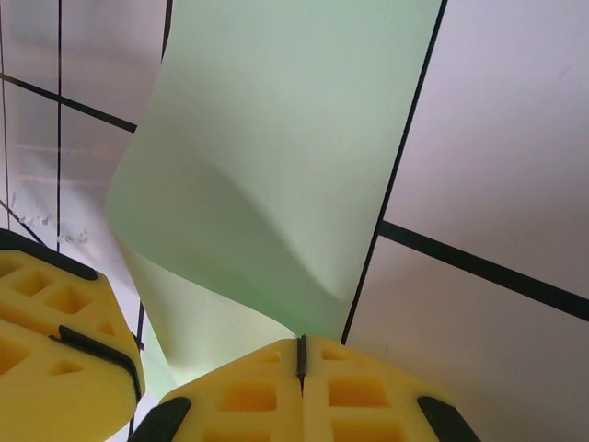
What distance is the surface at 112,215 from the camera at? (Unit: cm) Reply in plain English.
As far as I can tell, the surface at 112,215 is 18 cm from the camera.
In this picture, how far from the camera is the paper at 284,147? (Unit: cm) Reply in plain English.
As far as I can tell, the paper at 284,147 is 11 cm from the camera.
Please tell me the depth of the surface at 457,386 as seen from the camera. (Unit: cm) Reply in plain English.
Measured from the camera, the surface at 457,386 is 8 cm away.
